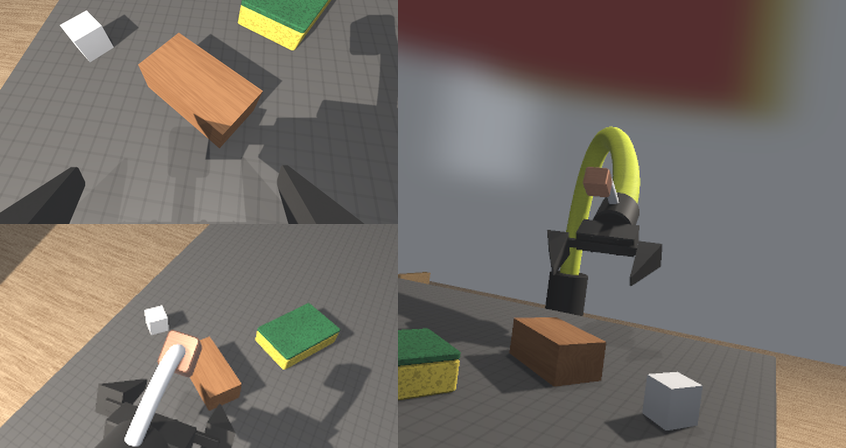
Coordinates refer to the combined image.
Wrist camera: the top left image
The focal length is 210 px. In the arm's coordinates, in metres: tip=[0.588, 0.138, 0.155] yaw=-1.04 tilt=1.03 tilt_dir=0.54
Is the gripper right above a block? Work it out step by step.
Block: pixel (200, 88)
Going straight down, the gripper lands at: (190, 189)
Gap right in the image ≈ 0.009 m
Gap up in the image ≈ 0.075 m
Image right, in the arm's axes = (cos(yaw), sin(yaw)) = (cos(-1.04), sin(-1.04)) = (0.506, -0.862)
Image up, in the arm's axes = (-sin(yaw), cos(yaw)) = (0.862, 0.506)
Move = gap right × image right + gap up × image up = 0.009 × (0.506, -0.862) + 0.075 × (0.862, 0.506) = (0.069, 0.030) m
New position = tip + move = (0.588, 0.138) + (0.069, 0.030) = (0.657, 0.168) m
Distance to move = √(0.069² + 0.030²) = 0.075 m
Lined up (within 0.02 m)? 0.075 ≥ 0.02, so no
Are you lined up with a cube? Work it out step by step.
Cube: pixel (87, 35)
Going straight down, the gripper lands at: (190, 189)
Gap right in the image ≈ -0.103 m
Gap up in the image ≈ 0.143 m
Image right, in the arm's axes = (cos(yaw), sin(yaw)) = (cos(-1.04), sin(-1.04)) = (0.506, -0.862)
Image up, in the arm's axes = (-sin(yaw), cos(yaw)) = (0.862, 0.506)
Move = gap right × image right + gap up × image up = -0.103 × (0.506, -0.862) + 0.143 × (0.862, 0.506) = (0.071, 0.161) m
New position = tip + move = (0.588, 0.138) + (0.071, 0.161) = (0.659, 0.299) m
Distance to move = √(0.071² + 0.161²) = 0.176 m
Lined up (within 0.02 m)? 0.176 ≥ 0.02, so no
